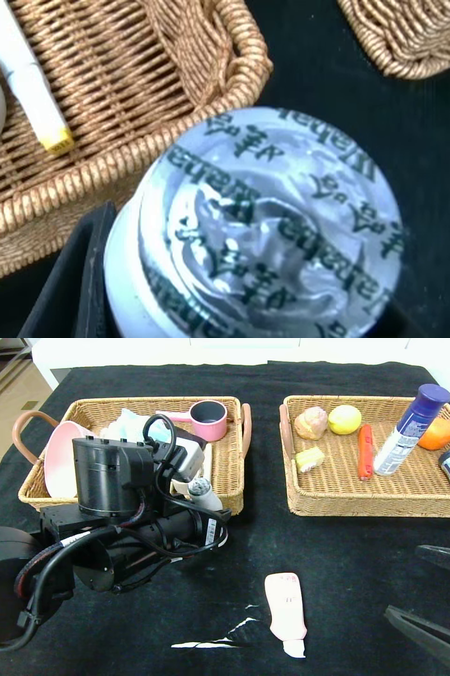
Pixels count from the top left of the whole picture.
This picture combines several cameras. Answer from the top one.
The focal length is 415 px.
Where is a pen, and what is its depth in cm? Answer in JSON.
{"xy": [19, 70], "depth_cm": 17.9}
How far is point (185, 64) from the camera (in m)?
0.183
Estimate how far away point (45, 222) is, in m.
0.145
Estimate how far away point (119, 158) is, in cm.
12.5
